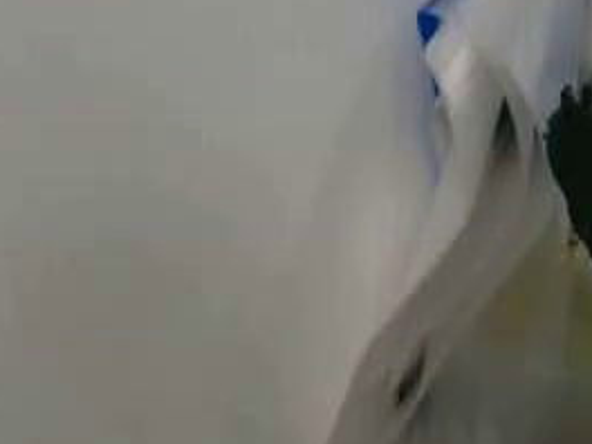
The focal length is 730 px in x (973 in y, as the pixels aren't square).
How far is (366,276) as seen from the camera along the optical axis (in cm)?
45.8

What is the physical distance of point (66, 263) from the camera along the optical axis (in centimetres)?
41.3

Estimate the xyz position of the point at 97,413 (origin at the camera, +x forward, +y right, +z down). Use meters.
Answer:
(0.434, -0.119, 0.085)

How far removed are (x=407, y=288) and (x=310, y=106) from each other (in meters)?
0.095

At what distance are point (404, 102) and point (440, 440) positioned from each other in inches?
6.01

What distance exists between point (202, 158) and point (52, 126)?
0.087 m

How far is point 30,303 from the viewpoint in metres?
0.413

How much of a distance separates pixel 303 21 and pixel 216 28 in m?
0.051

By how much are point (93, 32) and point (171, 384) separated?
0.164 m

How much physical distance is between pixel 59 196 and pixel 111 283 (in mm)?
49

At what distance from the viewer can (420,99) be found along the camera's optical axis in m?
0.446

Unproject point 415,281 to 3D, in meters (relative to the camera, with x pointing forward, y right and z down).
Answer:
(0.401, 0.062, 0.022)

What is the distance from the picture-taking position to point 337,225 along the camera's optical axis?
0.448m

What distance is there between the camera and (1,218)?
40.0 cm

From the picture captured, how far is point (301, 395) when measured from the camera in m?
0.462

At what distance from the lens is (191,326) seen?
0.438 m

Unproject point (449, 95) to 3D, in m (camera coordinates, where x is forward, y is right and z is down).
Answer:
(0.371, 0.075, -0.048)

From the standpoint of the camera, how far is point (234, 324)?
1.457ft
